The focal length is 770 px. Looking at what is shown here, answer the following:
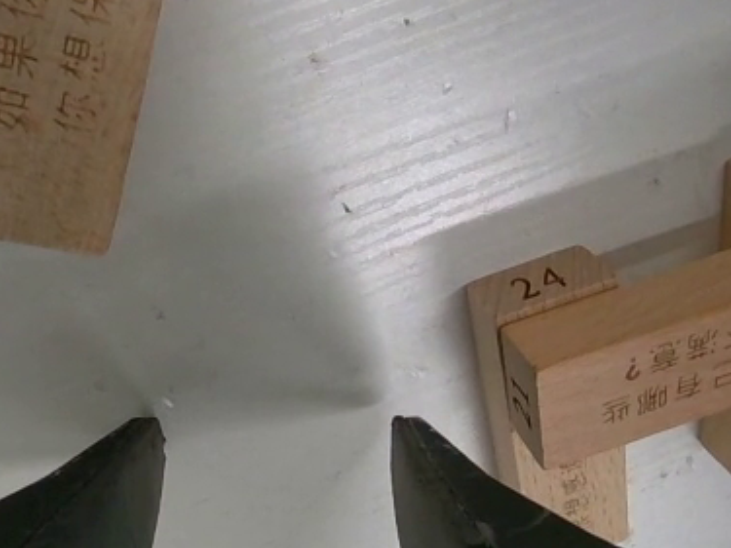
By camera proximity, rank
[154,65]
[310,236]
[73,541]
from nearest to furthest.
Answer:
[73,541] → [154,65] → [310,236]

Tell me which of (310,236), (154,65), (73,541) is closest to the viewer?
(73,541)

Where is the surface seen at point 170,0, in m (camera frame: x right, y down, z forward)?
(-0.028, -0.039, 0.112)

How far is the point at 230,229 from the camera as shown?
0.130 m

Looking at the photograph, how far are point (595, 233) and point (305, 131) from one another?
0.062m

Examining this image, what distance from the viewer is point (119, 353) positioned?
0.443ft

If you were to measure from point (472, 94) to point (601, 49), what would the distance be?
0.075ft

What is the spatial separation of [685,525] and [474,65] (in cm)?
14.4

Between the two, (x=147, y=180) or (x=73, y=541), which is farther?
(x=147, y=180)

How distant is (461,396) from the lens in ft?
0.532

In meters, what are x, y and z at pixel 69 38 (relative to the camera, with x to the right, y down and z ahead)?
(-0.038, -0.030, 0.097)

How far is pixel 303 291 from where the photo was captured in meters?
0.140

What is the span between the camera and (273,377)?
0.147 m

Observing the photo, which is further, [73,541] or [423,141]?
[423,141]

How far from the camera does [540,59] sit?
0.132 meters

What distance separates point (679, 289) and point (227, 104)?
3.26 inches

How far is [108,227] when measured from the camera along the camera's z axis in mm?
110

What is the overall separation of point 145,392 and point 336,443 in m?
0.042

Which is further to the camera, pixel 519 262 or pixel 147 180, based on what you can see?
pixel 519 262

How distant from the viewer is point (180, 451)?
149 mm

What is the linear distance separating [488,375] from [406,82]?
0.194 ft

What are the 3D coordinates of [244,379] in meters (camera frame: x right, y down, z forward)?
(-0.023, 0.020, 0.145)

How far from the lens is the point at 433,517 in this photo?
0.098 m
